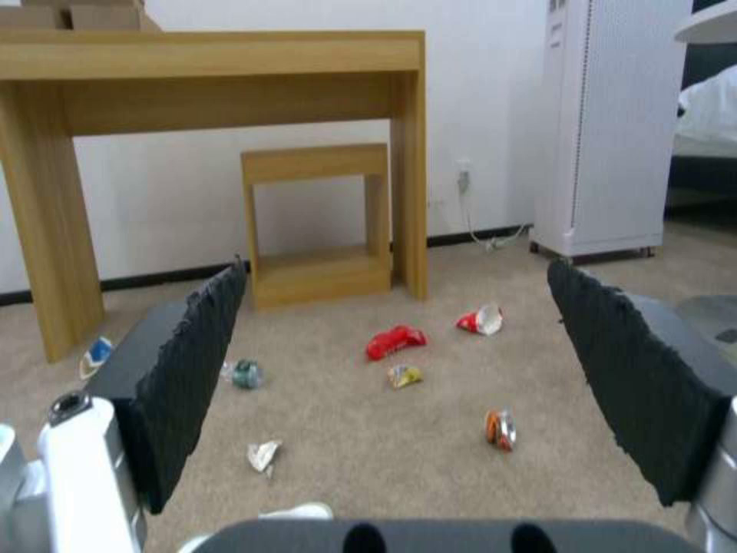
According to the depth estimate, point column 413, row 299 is 1.53 meters from the camera.
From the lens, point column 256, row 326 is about 1.39 meters away.
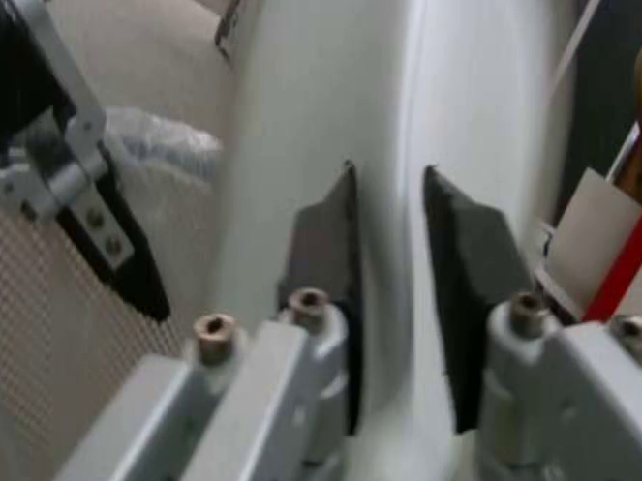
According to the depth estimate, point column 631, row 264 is 1.59 meters from the camera.
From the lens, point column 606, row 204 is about 1.79 meters away.
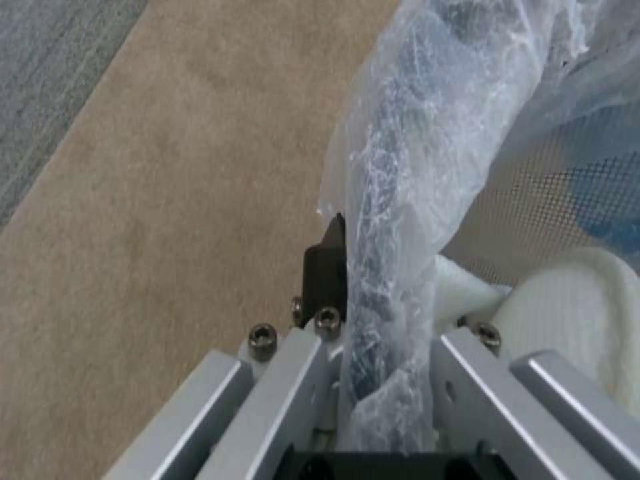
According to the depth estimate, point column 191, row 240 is 0.44 meters from the camera.
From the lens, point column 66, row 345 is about 0.38 meters away.
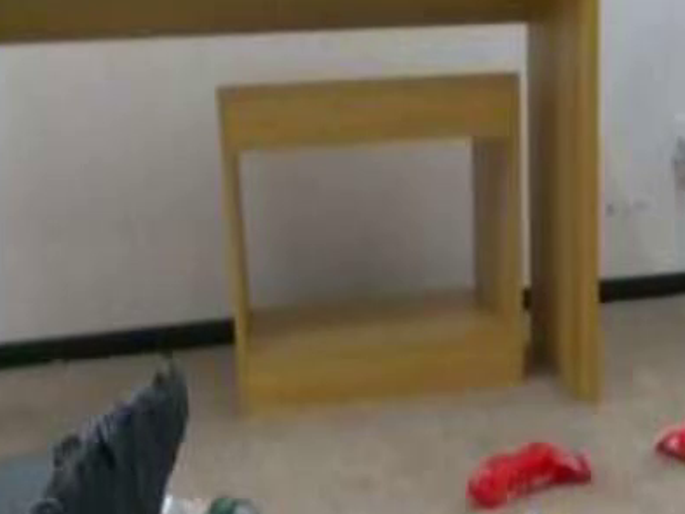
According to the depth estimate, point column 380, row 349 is 1.73 meters from the camera.
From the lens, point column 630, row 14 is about 2.17 meters away.
